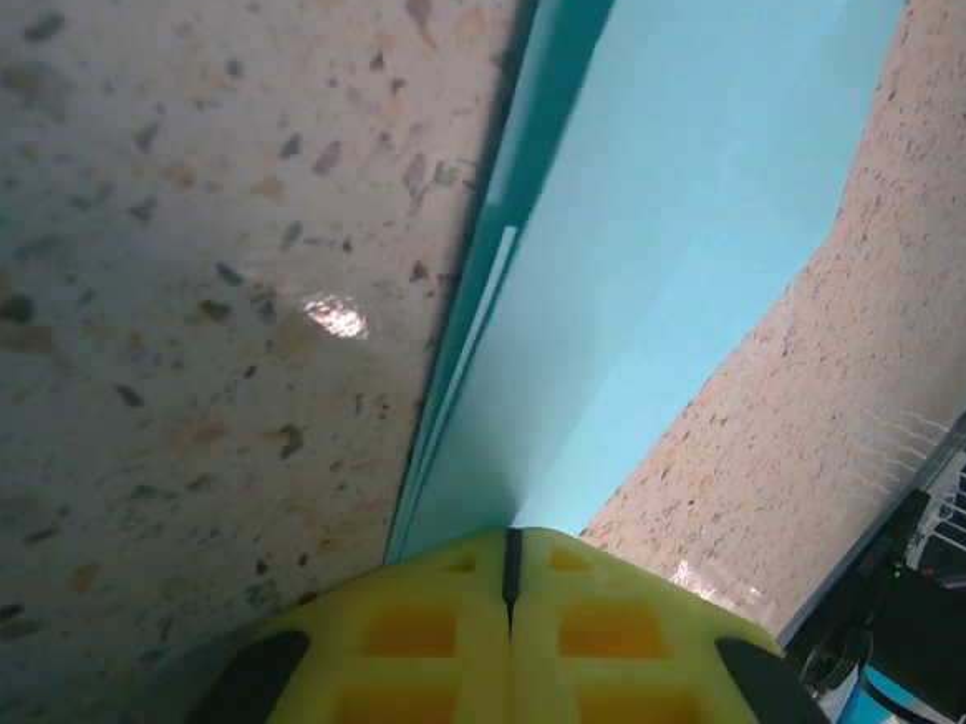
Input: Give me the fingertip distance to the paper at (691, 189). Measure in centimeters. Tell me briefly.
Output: About 6 cm from the paper at (691, 189).
